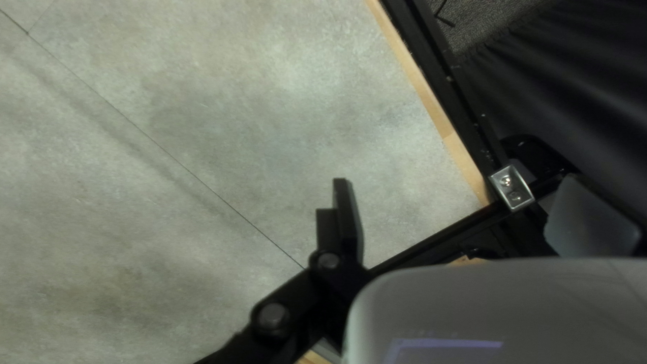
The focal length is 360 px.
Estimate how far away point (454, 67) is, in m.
0.23
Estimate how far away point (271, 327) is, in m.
0.09
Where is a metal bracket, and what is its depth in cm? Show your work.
Position in the image: (506, 178)
Opposite edges: (499, 169), (524, 206)
Size in pixels = sqrt((524 - 499)**2 + (206 - 169)**2) = 45 px
Physical size ~ 3.4 cm
Distance = focal length * physical size / size in pixels = 360 * 3.4 / 45 = 27.2 cm
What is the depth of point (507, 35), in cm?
97.8
